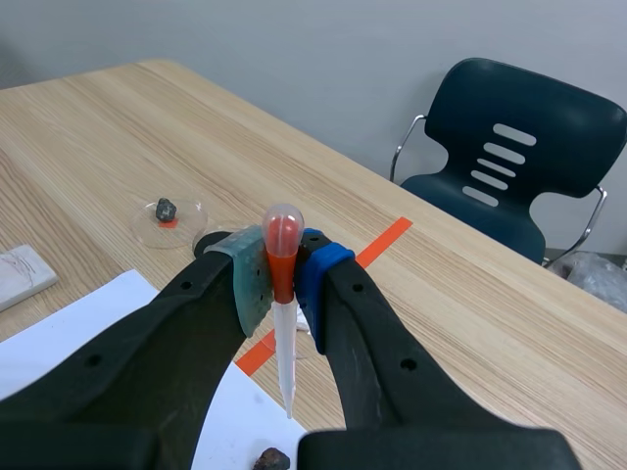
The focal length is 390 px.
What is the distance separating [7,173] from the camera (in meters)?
0.508

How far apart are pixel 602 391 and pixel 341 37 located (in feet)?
3.018

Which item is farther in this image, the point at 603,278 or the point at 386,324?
the point at 603,278

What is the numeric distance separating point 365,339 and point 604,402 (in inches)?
18.65

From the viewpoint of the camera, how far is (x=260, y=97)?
111.7 cm

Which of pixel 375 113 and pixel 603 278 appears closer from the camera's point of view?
pixel 375 113

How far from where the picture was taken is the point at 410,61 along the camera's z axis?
101.0 cm

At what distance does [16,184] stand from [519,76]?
1.020 m

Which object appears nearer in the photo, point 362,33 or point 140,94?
point 140,94

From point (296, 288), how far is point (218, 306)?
0.029 m

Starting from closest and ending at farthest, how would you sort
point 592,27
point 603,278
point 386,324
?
1. point 386,324
2. point 592,27
3. point 603,278

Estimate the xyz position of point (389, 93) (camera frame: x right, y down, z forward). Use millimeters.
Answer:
(196, -393, 1075)

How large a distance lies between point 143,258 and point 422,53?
2.895 ft

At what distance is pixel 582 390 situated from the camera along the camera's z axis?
0.409 metres

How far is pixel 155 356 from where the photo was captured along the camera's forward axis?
0.069 metres

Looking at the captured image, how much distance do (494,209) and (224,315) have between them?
1144 mm

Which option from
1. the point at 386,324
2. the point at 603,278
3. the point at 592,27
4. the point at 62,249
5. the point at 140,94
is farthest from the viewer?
the point at 603,278

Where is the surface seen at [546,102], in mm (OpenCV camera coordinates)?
(534, -309, 893)

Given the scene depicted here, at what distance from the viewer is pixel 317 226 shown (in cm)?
52.6

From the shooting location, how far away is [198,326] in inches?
3.25

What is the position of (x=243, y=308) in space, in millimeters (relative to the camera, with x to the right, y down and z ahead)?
(-20, 20, 103)

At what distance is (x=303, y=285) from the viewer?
0.108 meters

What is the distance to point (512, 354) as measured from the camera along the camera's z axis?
42.6cm
